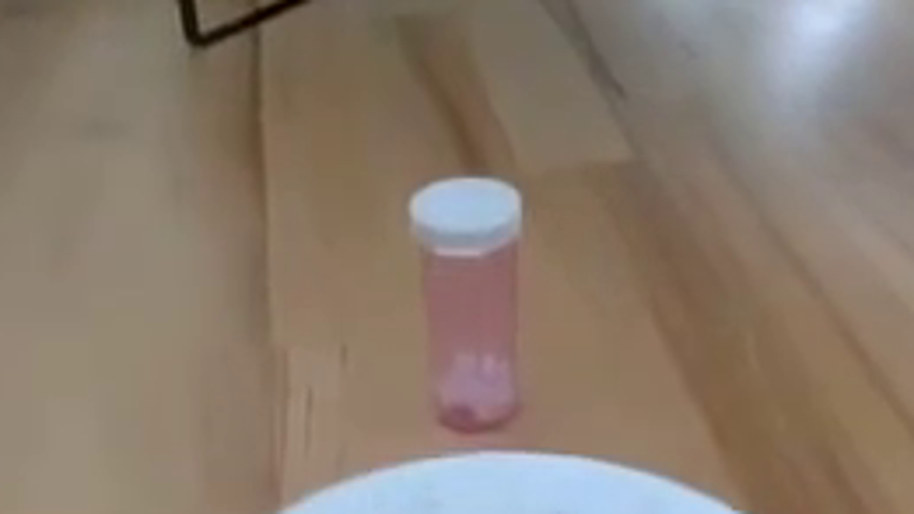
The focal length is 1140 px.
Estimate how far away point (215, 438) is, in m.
0.305
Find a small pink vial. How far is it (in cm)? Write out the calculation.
Position in the image: (467, 215)
Opposite edges: (425, 305), (516, 305)
Apparent span = 516 − 425 = 91 px
True span ≈ 2.2 cm
Distance = focal length × true span ÷ apparent span = 1140 × 2.2 ÷ 91 = 27.6 cm
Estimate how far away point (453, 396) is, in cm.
29.5
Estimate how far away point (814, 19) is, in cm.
50.2
